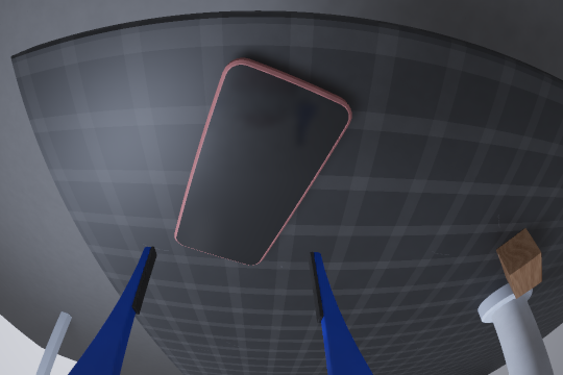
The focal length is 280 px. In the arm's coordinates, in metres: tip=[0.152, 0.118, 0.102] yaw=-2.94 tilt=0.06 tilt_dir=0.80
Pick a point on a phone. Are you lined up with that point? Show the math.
Phone: at (256, 159)
Going straight down, the gripper lands at: (242, 182)
Error right in the image ≈ 0.009 m
Error up in the image ≈ 0.017 m
Image right, in the arm's axes = (cos(yaw), sin(yaw)) = (cos(-2.94), sin(-2.94)) = (-0.980, -0.200)
Image up, in the arm's axes = (-sin(yaw), cos(yaw)) = (0.200, -0.980)
Move = error right × image right + error up × image up = 0.009 × (-0.980, -0.200) + 0.017 × (0.200, -0.980) = (-0.005, -0.018) m
Target = tip + move = (0.152, 0.118) + (-0.005, -0.018) = (0.147, 0.100) m
Distance to move = √((-0.005)² + (-0.018)²) = 0.019 m
Lined up (within 0.02 m)? 0.019 < 0.02, so yes
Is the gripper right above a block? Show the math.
Block: at (521, 263)
Going straight down, the gripper lands at: (242, 182)
Error right in the image ≈ 0.263 m
Error up in the image ≈ -0.060 m
Image right, in the arm's axes = (cos(yaw), sin(yaw)) = (cos(-2.94), sin(-2.94)) = (-0.980, -0.200)
Image up, in the arm's axes = (-sin(yaw), cos(yaw)) = (0.200, -0.980)
Move = error right × image right + error up × image up = 0.263 × (-0.980, -0.200) + (-0.060) × (0.200, -0.980) = (-0.270, 0.006) m
Target = tip + move = (0.152, 0.118) + (-0.270, 0.006) = (-0.118, 0.124) m
Distance to move = √((-0.270)² + 0.006²) = 0.270 m
Lined up (within 0.02 m)? 0.270 ≥ 0.02, so no
